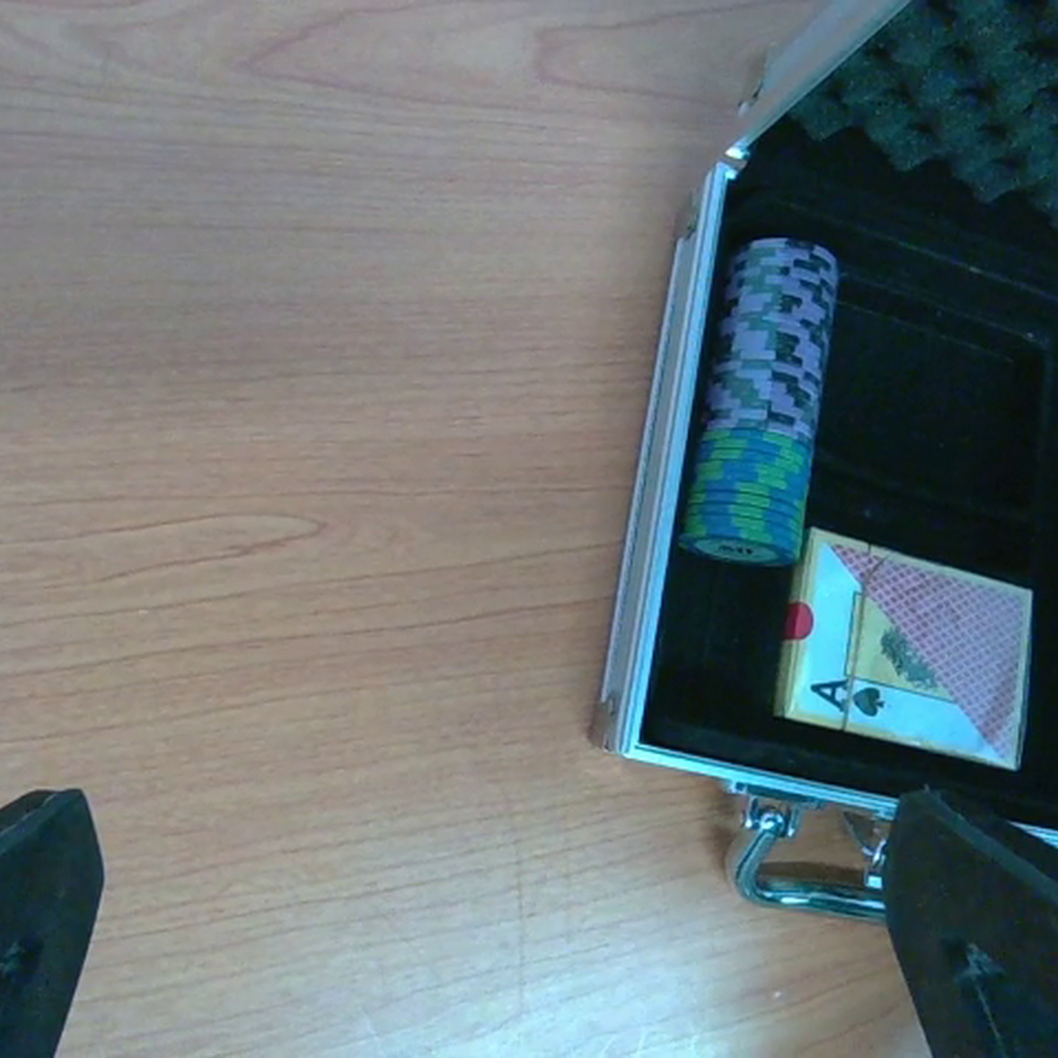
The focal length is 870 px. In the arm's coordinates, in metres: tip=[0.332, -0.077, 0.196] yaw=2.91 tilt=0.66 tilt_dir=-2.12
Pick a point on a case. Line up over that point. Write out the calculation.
Case: at (924, 463)
Spot straight below the gripper: (354, 748)
Gap right in the picture ≈ 0.212 m
Gap up in the picture ≈ 0.102 m
Picture right, in the arm's axes = (cos(yaw), sin(yaw)) = (cos(2.91), sin(2.91)) = (-0.973, 0.230)
Picture up, in the arm's axes = (-sin(yaw), cos(yaw)) = (-0.230, -0.973)
Move = gap right × picture right + gap up × picture up = 0.212 × (-0.973, 0.230) + 0.102 × (-0.230, -0.973) = (-0.230, -0.050) m
Target = tip + move = (0.332, -0.077) + (-0.230, -0.050) = (0.102, -0.127) m
Distance to move = √((-0.230)² + (-0.050)²) = 0.235 m
Lined up before the move (within 0.02 m)? 0.235 ≥ 0.02, so no
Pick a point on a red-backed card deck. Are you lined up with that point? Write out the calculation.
Red-backed card deck: at (911, 649)
Spot straight below the gripper: (354, 748)
Gap right in the picture ≈ 0.184 m
Gap up in the picture ≈ 0.031 m
Picture right, in the arm's axes = (cos(yaw), sin(yaw)) = (cos(2.91), sin(2.91)) = (-0.973, 0.230)
Picture up, in the arm's axes = (-sin(yaw), cos(yaw)) = (-0.230, -0.973)
Move = gap right × picture right + gap up × picture up = 0.184 × (-0.973, 0.230) + 0.031 × (-0.230, -0.973) = (-0.186, 0.012) m
Target = tip + move = (0.332, -0.077) + (-0.186, 0.012) = (0.146, -0.065) m
Distance to move = √((-0.186)² + 0.012²) = 0.186 m
Lined up (within 0.02 m)? 0.186 ≥ 0.02, so no
